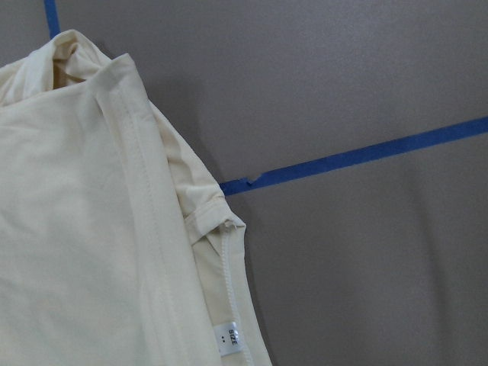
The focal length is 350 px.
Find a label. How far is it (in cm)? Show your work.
Position in the image: (229, 343)
Edge pixels: (216, 341), (238, 336)
Size in pixels = √((238 − 216)² + (341 − 336)²) = 23 px
Real size ≈ 1.5 cm
Depth = focal length × real size ÷ size in pixels = 350 × 1.5 ÷ 23 = 22.8 cm
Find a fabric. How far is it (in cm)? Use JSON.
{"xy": [123, 271], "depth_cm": 24.5}
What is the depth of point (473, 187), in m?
0.222
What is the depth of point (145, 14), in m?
0.272
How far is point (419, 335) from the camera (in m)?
0.223
